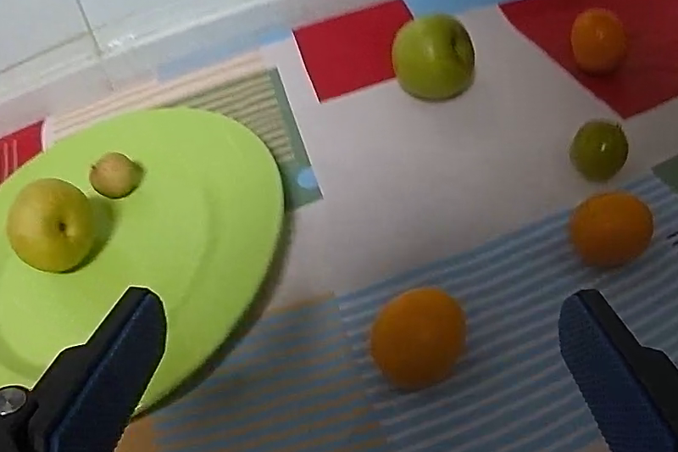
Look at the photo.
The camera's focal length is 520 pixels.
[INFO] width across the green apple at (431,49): 1.9 inches
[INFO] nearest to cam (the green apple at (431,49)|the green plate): the green plate
